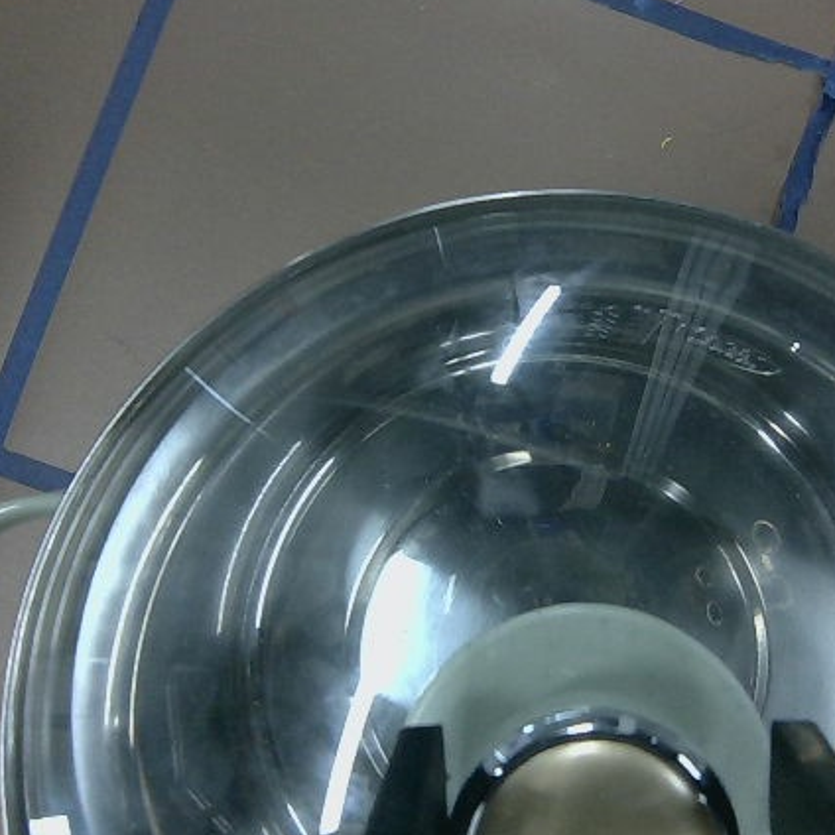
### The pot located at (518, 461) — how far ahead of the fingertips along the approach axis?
Roughly 137 millimetres ahead of the tips.

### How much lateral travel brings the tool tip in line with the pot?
About 18 millimetres to the left.

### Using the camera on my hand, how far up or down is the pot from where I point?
Target offset 36 millimetres up.

